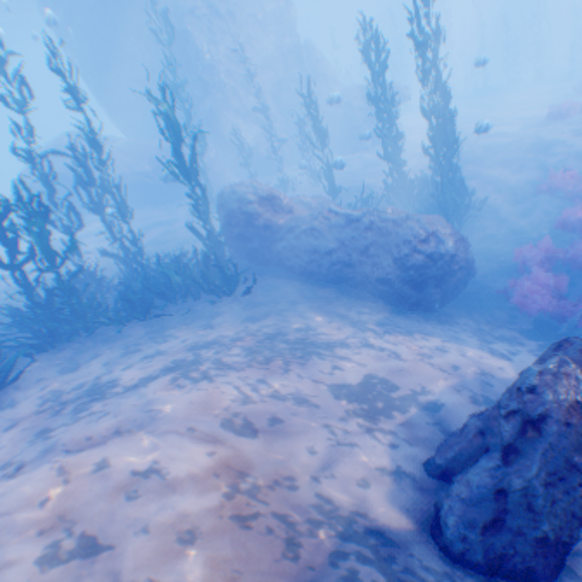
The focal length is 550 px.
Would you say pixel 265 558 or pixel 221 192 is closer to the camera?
pixel 265 558

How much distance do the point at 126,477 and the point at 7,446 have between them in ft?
11.8

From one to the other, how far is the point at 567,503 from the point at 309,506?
2382 millimetres

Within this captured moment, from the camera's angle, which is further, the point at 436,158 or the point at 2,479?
the point at 436,158

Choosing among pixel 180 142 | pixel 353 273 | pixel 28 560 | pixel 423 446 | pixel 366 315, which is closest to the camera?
pixel 28 560

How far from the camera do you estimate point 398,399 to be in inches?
301

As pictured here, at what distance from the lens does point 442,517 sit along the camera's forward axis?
4845mm

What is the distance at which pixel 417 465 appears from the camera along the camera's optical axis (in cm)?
619

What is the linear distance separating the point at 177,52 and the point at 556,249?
2109 centimetres

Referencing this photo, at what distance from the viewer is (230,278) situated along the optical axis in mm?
12259

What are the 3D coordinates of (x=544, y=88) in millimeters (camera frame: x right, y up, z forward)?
(19521, 15323, 41117)

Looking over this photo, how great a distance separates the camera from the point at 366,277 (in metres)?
12.0

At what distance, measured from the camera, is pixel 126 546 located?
13.8 feet

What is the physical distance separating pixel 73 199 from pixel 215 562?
26.0 m

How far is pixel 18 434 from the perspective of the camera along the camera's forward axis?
8.20 m

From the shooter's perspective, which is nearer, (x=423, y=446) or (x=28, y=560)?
(x=28, y=560)

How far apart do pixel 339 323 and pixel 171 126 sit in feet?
20.0

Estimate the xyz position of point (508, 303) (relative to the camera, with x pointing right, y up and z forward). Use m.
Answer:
(5.18, -0.30, 12.43)

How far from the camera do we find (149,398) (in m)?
7.33

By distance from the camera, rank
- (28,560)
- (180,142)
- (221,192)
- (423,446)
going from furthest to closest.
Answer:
(221,192) → (180,142) → (423,446) → (28,560)

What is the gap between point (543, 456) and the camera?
15.4 feet

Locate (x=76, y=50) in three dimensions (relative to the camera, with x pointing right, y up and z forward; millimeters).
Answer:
(-10489, 12019, 31895)

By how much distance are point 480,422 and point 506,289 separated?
6.98m
